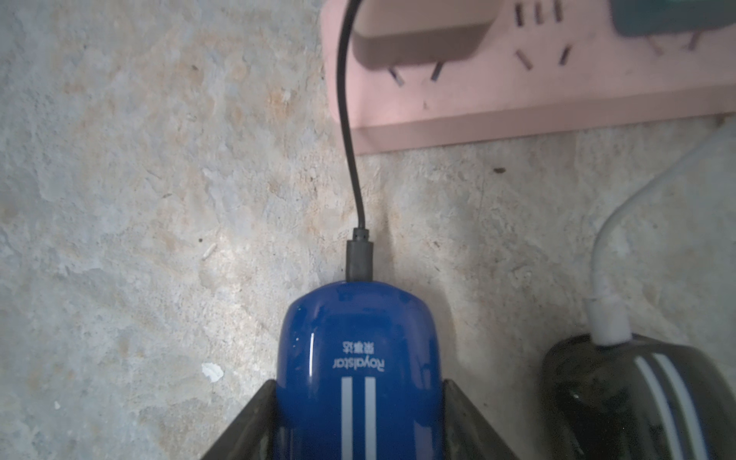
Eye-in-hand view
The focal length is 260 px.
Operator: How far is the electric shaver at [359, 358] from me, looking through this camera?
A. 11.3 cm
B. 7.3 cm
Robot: B
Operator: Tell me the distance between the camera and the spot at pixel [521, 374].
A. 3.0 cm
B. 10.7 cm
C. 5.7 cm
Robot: B
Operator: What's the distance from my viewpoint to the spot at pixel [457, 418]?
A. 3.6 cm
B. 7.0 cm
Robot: B
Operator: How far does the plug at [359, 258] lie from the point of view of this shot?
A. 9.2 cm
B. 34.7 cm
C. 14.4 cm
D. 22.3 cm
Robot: A
